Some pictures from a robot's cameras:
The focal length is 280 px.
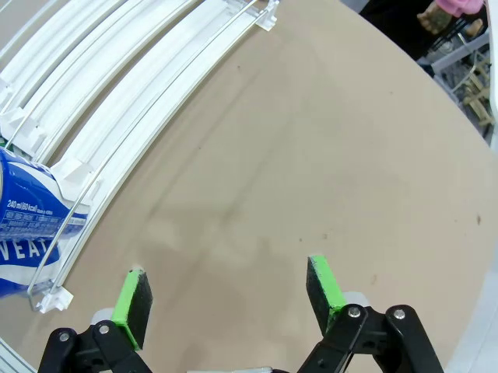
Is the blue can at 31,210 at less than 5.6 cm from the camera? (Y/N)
N
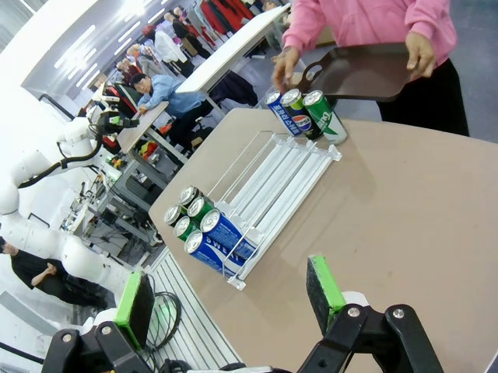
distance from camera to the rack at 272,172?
Its depth is about 74.2 cm.
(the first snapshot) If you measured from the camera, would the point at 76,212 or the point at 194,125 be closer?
Going with the point at 76,212.
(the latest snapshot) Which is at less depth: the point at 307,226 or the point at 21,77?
Closer: the point at 307,226
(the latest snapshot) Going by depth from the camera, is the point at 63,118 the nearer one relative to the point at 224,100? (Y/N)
N
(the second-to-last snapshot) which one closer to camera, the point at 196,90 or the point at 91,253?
That's the point at 91,253.
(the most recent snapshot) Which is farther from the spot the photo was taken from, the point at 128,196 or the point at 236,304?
The point at 128,196, it's more distant.
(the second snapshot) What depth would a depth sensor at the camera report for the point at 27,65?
About 304.1 cm.
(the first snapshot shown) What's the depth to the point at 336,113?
About 28.9 cm.
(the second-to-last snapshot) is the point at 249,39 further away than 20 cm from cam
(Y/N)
Y
